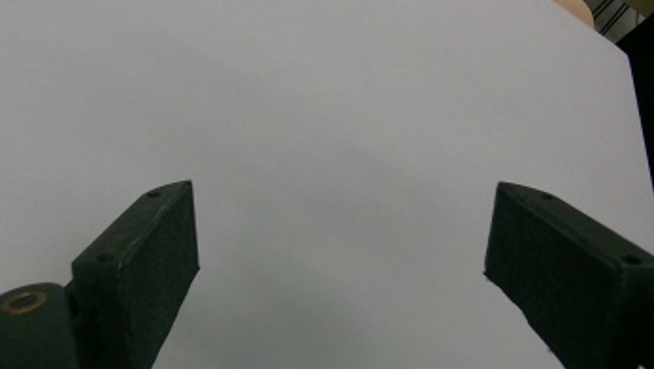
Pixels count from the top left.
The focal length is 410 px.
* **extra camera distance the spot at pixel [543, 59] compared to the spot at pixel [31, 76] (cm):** 15.4
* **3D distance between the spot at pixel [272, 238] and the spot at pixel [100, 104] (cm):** 7.8
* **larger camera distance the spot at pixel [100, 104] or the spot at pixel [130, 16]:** spot at pixel [130, 16]
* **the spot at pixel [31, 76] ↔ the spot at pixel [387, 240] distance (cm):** 14.4
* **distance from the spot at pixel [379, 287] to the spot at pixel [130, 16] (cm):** 14.8
